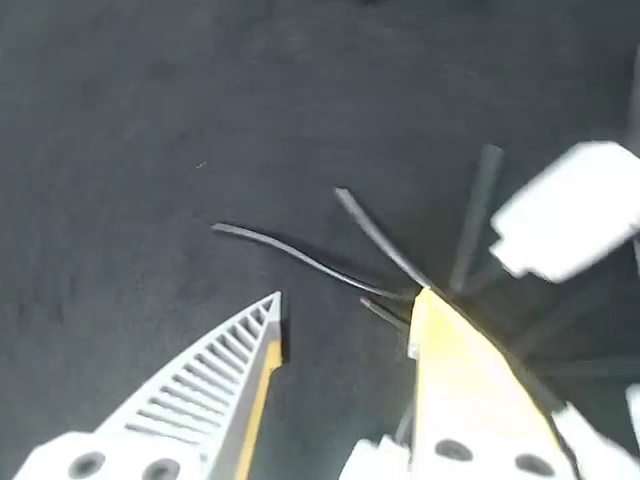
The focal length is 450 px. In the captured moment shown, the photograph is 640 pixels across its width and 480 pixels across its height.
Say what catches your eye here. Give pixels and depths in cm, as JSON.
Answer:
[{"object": "black counter", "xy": [150, 119], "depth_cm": 21.4}]

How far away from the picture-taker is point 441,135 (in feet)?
0.63

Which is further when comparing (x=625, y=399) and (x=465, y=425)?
(x=625, y=399)

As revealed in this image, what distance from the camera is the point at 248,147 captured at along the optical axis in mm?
206

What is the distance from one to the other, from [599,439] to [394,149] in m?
0.14

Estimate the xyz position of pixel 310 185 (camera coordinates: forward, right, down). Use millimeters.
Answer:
(201, 1, -22)

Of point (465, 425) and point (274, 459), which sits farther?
point (274, 459)

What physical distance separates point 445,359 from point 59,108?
213 millimetres

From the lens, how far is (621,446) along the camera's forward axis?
18.0 cm

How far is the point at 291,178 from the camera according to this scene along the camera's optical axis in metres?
0.20

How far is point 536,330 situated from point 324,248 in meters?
0.09

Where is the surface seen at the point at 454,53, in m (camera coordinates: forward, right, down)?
(0.192, 0.061, -0.076)

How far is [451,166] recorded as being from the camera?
19.2cm

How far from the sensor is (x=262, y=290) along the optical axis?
0.673 ft

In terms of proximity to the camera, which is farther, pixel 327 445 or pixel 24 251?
pixel 24 251

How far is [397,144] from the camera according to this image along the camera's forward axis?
19.5 centimetres

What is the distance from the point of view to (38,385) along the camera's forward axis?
226 millimetres

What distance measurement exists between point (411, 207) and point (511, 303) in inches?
2.22
